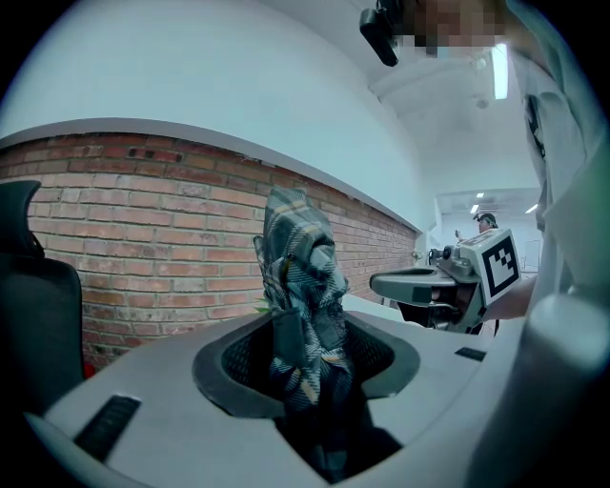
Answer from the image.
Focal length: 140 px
1. What's the depth of the point near (303, 285) in this frame?
9.6 cm
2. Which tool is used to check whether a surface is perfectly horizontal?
A spirit level.
3. What distance separates the surface at (359, 278) from the camera?
112.0 cm
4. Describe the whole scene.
A plaid fabric item is held upright in the middle of the view, in front of a red brick wall with a white wall above it. A dark chair stands on the left, and on the right is a handheld device with a black-and-white square marker. Another person can be seen in the background of the bright room.
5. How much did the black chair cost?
The photo can't show that.
6. is the surface at (379, 248) closer than 300 cm to the camera
yes
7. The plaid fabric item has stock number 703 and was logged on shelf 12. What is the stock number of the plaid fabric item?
Its stock number is 703.
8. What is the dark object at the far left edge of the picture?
A black office chair.
